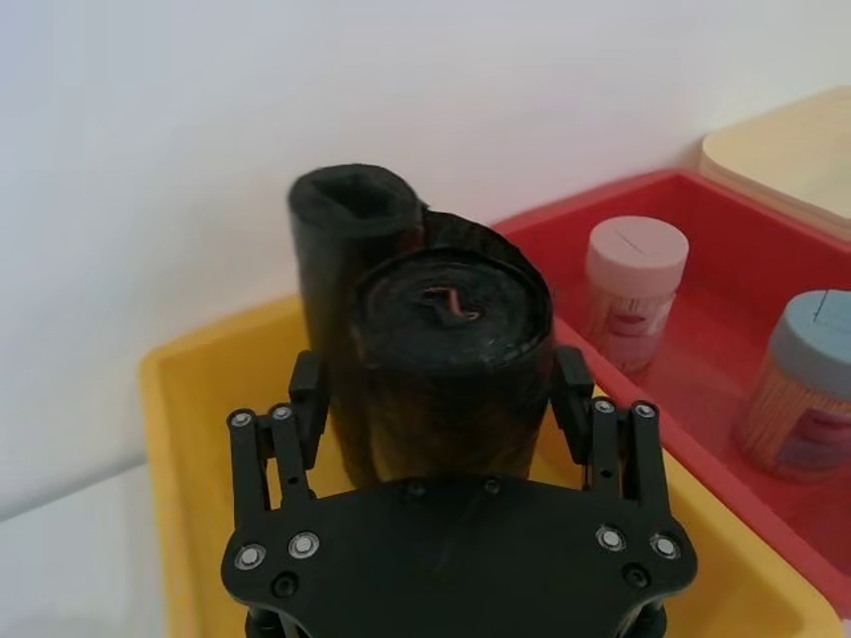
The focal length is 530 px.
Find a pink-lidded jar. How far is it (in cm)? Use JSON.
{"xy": [636, 253], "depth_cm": 27.8}
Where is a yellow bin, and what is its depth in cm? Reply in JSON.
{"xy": [232, 364], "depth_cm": 27.5}
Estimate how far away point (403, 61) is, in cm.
25.1
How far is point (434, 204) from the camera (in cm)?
30.1
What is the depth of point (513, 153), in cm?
31.6
